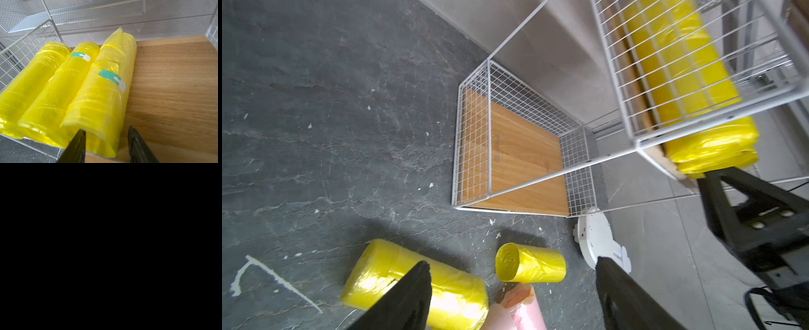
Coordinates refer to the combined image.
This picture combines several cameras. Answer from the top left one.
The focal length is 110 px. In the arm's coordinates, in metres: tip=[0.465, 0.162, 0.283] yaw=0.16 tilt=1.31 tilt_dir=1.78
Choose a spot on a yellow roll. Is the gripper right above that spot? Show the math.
Yellow roll: at (102, 83)
Going straight down, the gripper lands at: (109, 132)
Offset right in the image ~ 0.000 m
Offset up in the image ~ 0.024 m
Image right, in the arm's axes = (cos(yaw), sin(yaw)) = (cos(0.16), sin(0.16)) = (0.987, 0.159)
Image up, in the arm's axes = (-sin(yaw), cos(yaw)) = (-0.159, 0.987)
Move = offset right * image right + offset up * image up = 0.000 * (0.987, 0.159) + 0.024 * (-0.159, 0.987) = (-0.004, 0.024) m
Goal = tip + move = (0.465, 0.162) + (-0.004, 0.024) = (0.461, 0.186) m
Length of the move = sqrt((-0.004)**2 + 0.024**2) = 0.024 m
Lined up (within 0.02 m)? 0.024 >= 0.02, so no
